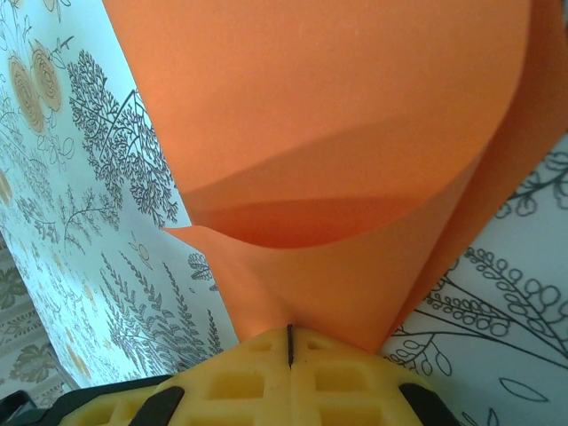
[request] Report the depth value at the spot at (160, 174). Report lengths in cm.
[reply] That's 11.4 centimetres.
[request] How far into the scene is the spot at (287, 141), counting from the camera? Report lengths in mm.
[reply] Estimated at 70 millimetres.
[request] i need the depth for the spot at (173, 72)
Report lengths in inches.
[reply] Estimated at 3.5 inches.
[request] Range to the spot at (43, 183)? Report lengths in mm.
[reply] The spot at (43, 183) sits about 220 millimetres away.
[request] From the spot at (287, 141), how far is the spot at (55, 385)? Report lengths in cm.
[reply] Straight line: 71.3 centimetres.
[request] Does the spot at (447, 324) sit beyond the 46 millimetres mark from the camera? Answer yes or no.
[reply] yes
